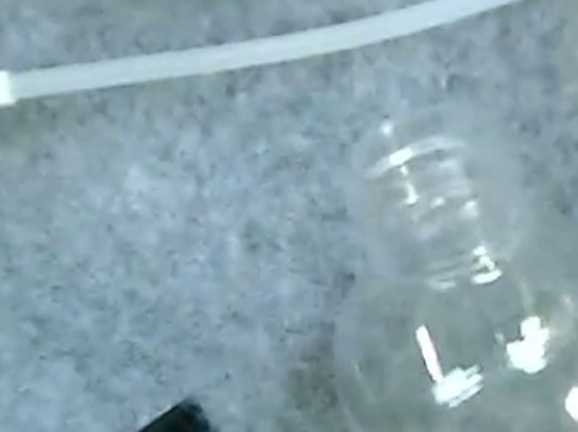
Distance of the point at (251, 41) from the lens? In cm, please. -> 10.1cm
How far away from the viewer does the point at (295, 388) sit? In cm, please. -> 12.6cm
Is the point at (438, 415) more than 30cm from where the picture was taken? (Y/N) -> N
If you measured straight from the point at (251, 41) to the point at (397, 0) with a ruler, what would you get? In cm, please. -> 1.9cm
